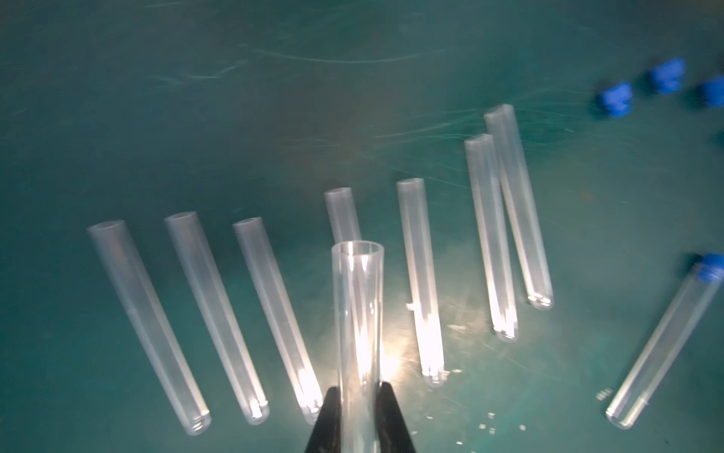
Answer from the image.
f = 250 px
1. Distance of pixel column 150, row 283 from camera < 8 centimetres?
No
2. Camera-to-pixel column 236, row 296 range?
About 18 centimetres
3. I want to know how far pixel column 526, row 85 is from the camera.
About 19 centimetres
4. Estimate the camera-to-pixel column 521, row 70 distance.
About 19 centimetres
